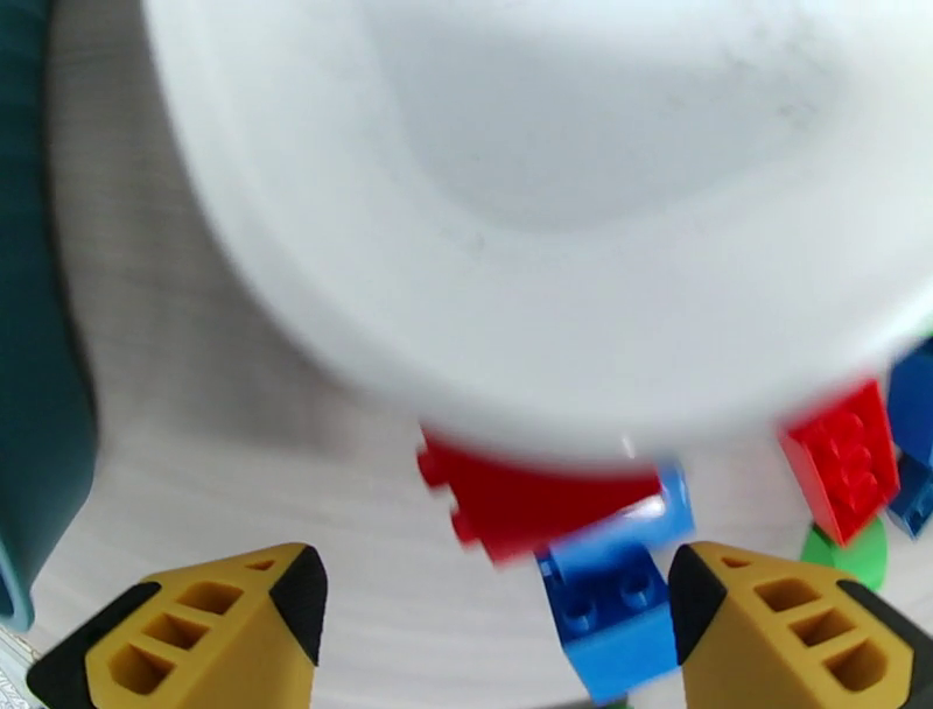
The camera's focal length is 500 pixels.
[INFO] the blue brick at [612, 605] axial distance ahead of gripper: 0.007 meters
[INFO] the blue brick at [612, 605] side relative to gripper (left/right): Right
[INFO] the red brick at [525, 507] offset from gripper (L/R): Right by 0.006 meters
